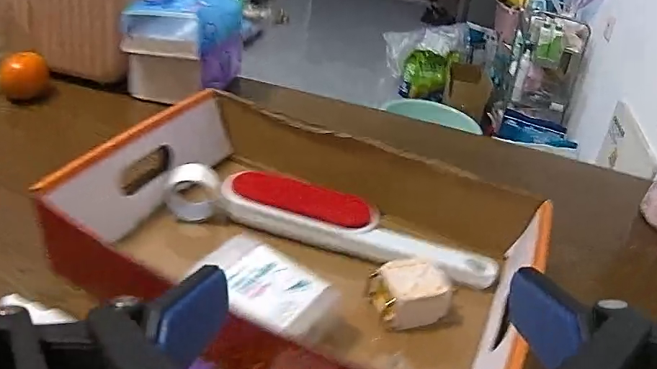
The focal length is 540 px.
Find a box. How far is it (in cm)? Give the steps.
Pixel: (467, 92)
Opposite edges: (447, 87), (490, 95)
Apparent span = sqrt((490 - 447)^2 + (95 - 87)^2) = 44 px
Physical span ≈ 19.4 cm
Distance from the camera = focal length * physical span / apparent span = 540 * 19.4 / 44 = 238.1 cm
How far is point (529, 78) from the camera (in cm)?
201.6
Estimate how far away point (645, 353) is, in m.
0.082
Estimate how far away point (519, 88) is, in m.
2.048
